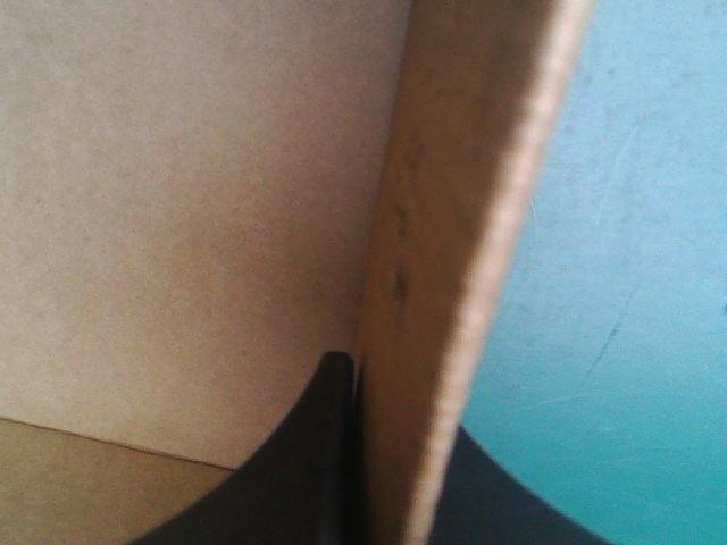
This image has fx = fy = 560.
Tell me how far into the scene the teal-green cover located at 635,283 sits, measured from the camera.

18.0 cm.

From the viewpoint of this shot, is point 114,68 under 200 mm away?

Yes.

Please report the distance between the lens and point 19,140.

17.1 cm.

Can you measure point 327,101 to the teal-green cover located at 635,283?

11.2 cm.

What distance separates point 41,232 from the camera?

17.8 cm.

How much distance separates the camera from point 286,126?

17.0 cm.

